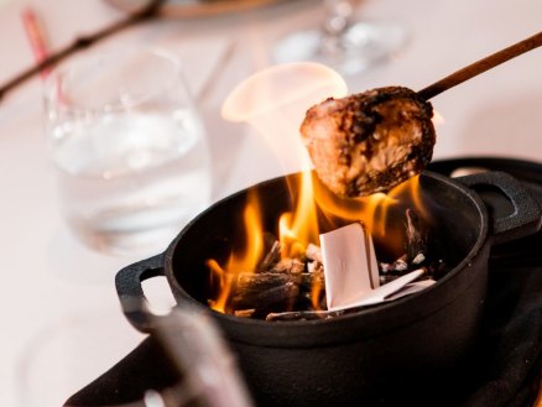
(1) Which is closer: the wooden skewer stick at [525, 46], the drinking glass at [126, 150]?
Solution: the wooden skewer stick
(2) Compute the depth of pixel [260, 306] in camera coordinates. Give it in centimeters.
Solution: 53.6 centimetres
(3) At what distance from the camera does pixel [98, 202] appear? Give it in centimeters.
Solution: 65.7 centimetres
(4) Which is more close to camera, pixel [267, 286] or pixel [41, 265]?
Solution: pixel [267, 286]
